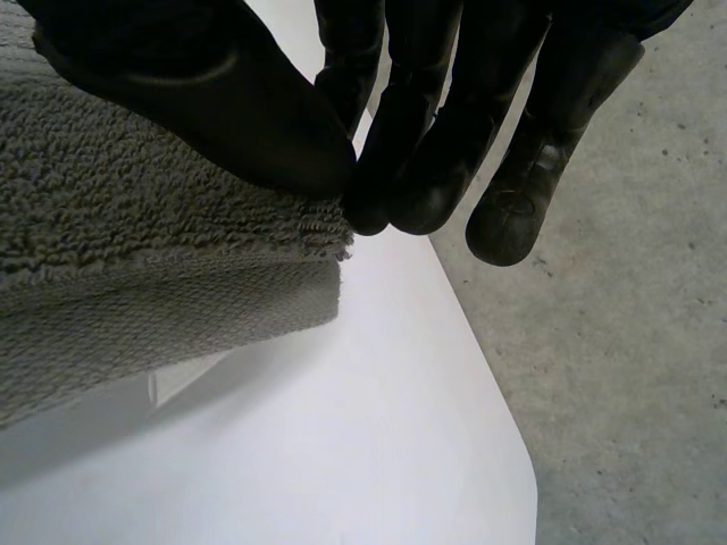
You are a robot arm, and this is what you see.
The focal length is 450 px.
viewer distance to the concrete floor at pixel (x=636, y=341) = 48.5cm.
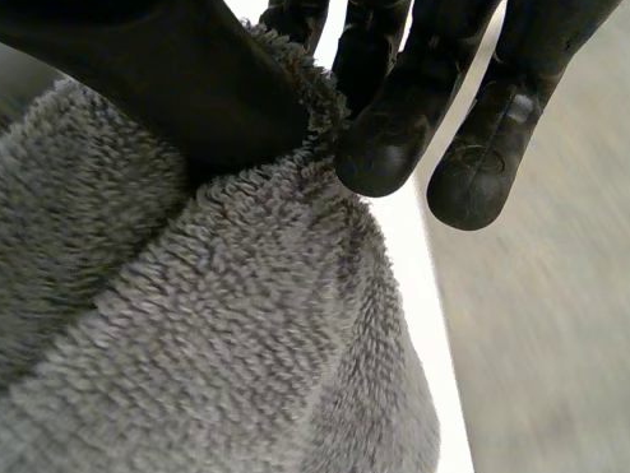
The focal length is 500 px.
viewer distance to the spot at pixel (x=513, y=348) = 63.3cm.
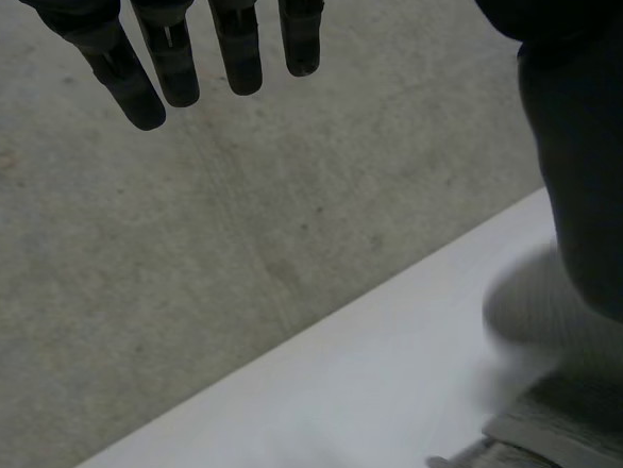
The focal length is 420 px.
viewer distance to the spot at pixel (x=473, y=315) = 47.0cm.
